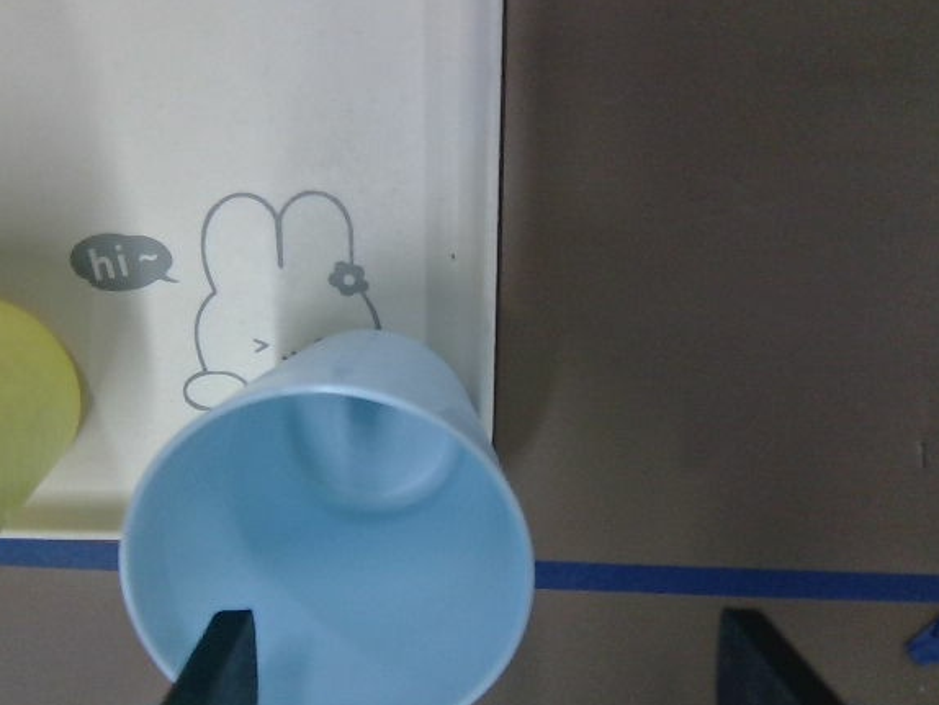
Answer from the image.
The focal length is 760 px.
Which side of the fingers is the blue cup on, and how far over? Use centimetres.

Left by 4.0 centimeters.

How far in the gripper's pointing direction does the blue cup lie beyond the fingertips? Use centimetres.

Around 5.7 centimeters.

